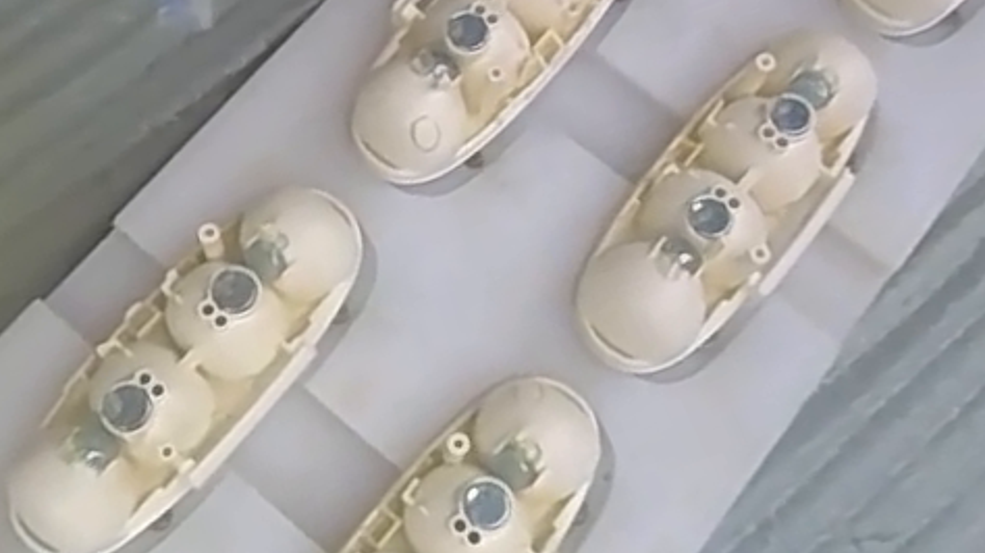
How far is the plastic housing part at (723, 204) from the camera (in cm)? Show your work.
Edges: (859, 49), (601, 360)
Real size ≈ 6.1 cm
Size in the image = √((859 − 601)² + (360 − 49)²) = 404 px
Focal length ≈ 1190 px
Distance = focal length × real size / size in the image = 1190 × 6.1 / 404 = 18.0 cm
